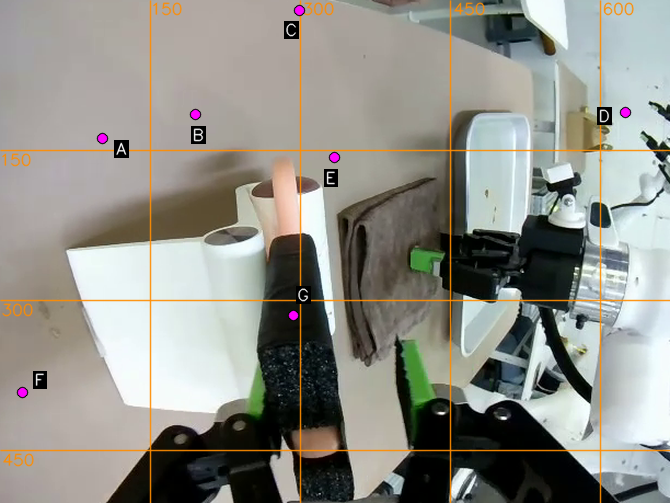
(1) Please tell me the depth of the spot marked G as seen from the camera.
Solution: Approx. 11.2 cm.
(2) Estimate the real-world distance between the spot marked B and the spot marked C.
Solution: Approx. 12.0 cm.
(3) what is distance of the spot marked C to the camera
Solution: Approx. 25.9 cm.
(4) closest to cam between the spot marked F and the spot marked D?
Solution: The spot marked F.
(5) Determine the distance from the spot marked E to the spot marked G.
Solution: Approx. 22.8 cm.
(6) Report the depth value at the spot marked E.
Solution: Approx. 31.9 cm.
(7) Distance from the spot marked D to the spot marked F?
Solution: Approx. 379.9 cm.
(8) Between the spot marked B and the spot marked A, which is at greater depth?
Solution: The spot marked B.
